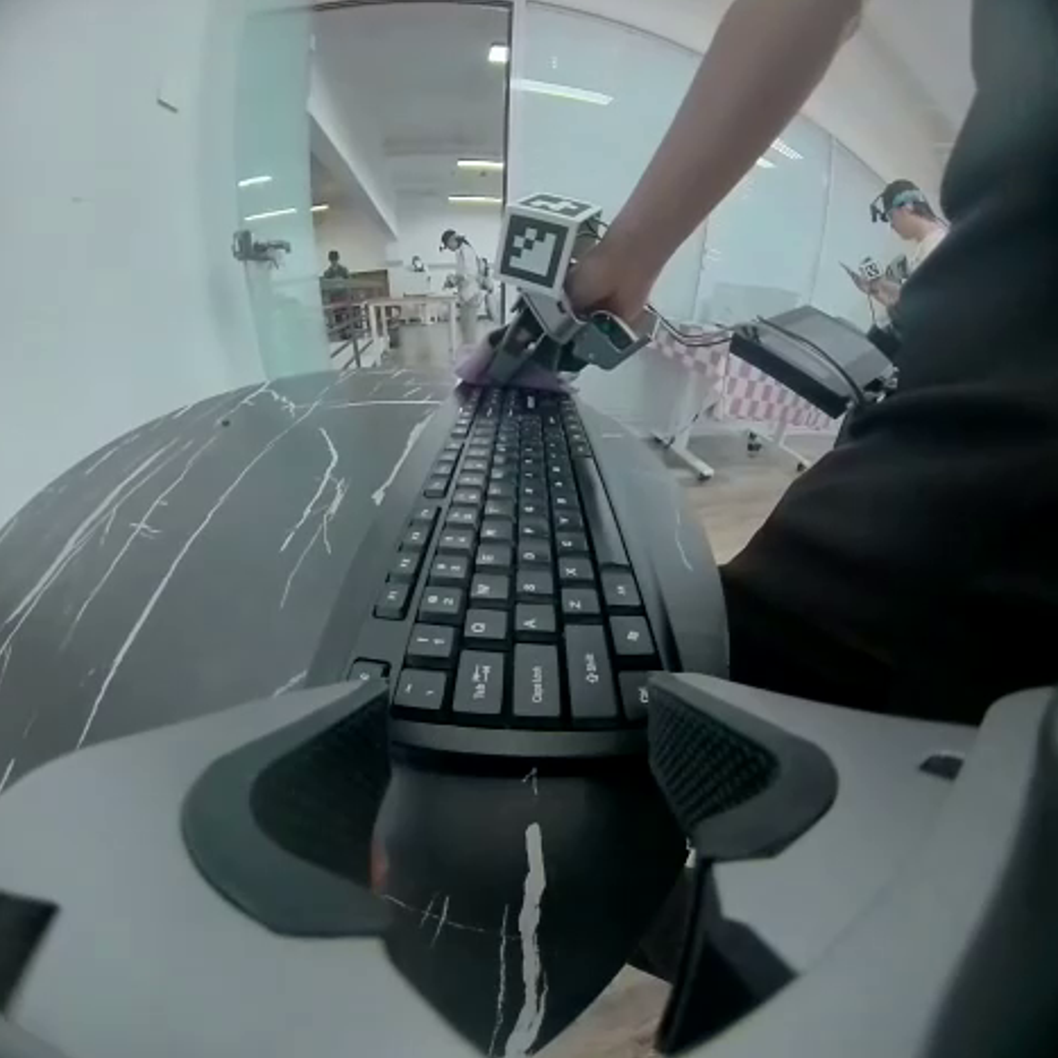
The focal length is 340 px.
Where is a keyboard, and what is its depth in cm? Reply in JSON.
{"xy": [513, 606], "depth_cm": 13.9}
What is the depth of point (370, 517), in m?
0.211
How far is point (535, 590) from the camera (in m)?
0.143
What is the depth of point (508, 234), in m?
0.232
